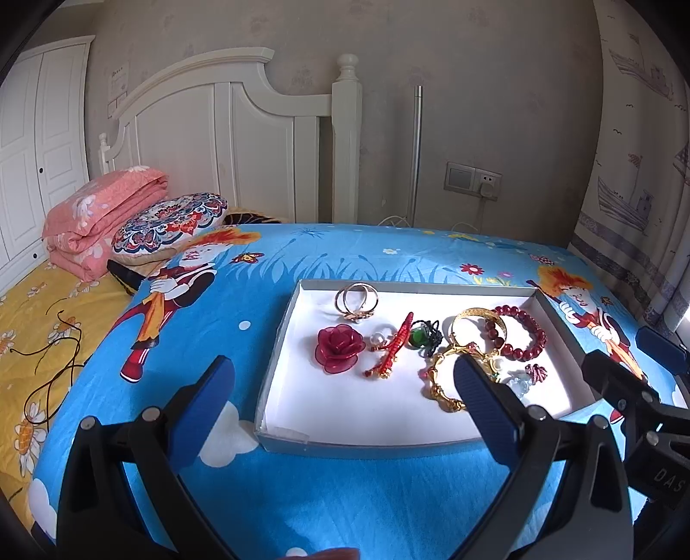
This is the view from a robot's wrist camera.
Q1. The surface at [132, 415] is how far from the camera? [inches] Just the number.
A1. 6.0

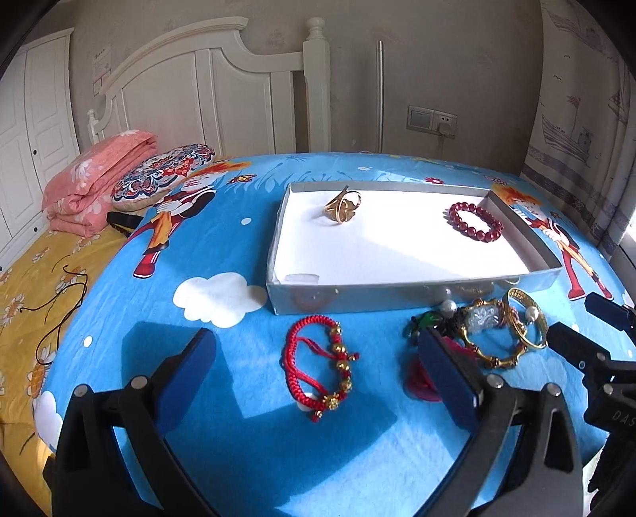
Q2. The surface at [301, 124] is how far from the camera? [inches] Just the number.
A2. 29.6

